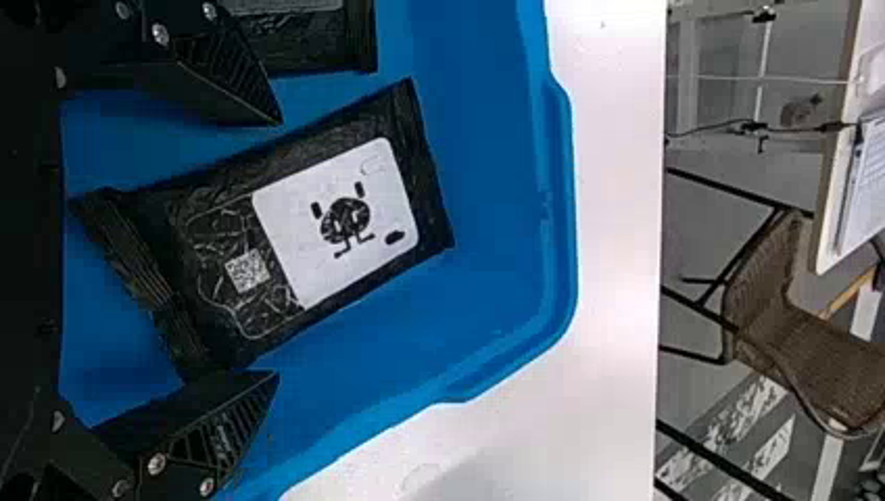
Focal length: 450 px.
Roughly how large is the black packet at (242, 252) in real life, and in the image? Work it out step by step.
Real span ~ 13.9 cm
Edge pixels: (129, 293), (436, 183)
Span in pixels = sqrt((436 - 129)**2 + (293 - 183)**2) = 326 px
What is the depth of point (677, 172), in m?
1.66
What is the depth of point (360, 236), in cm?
20.6
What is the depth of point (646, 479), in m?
0.50
